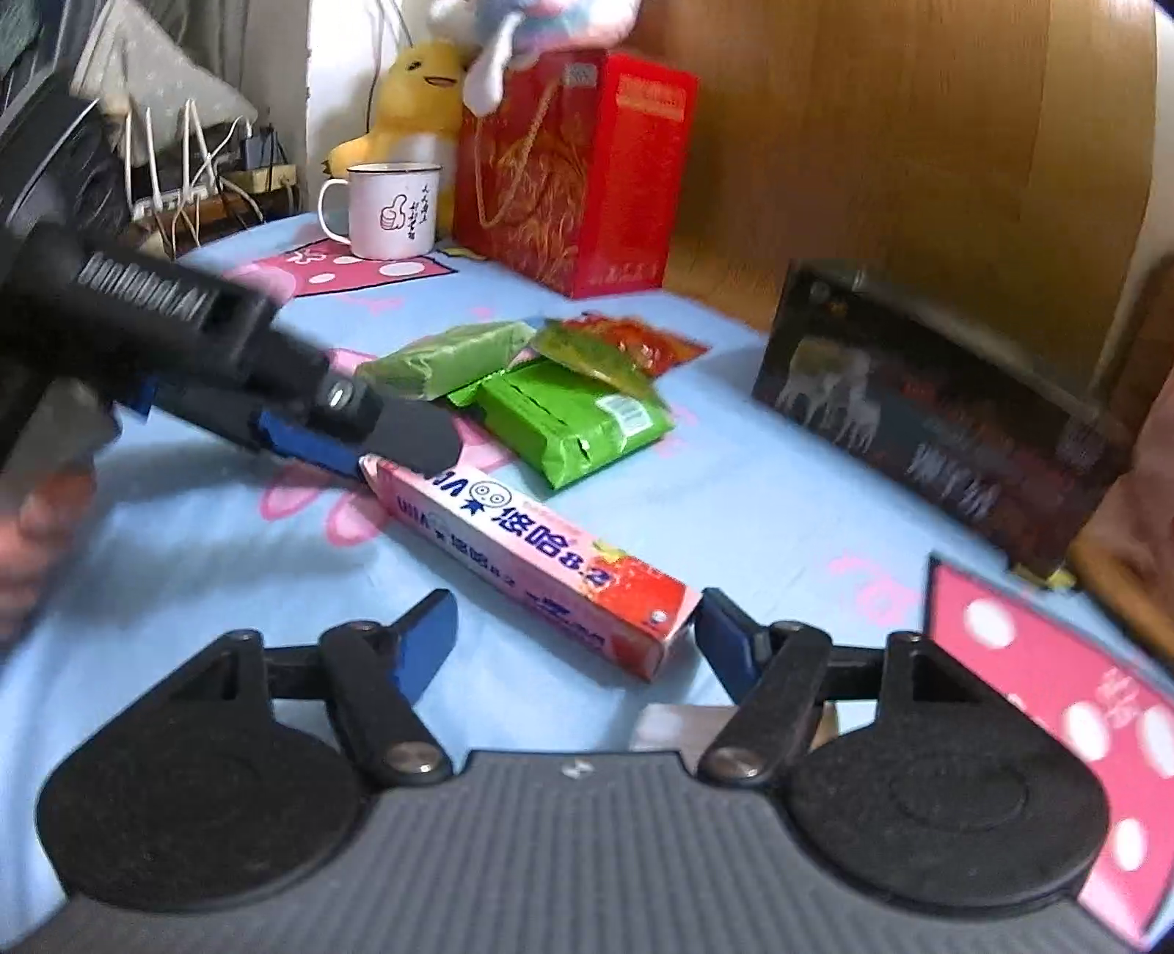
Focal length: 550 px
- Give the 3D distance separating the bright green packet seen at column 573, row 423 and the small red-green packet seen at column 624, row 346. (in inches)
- Looks like 4.2 in.
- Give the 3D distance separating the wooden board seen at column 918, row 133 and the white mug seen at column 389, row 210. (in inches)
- Looks like 17.5 in.
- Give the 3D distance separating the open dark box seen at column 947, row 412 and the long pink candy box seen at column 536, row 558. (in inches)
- Looks like 8.5 in.
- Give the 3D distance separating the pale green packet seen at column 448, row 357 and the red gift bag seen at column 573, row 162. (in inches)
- Looks like 9.1 in.
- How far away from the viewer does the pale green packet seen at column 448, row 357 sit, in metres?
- Estimated at 0.237 m.
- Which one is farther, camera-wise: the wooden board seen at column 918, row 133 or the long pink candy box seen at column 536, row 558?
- The wooden board is farther.
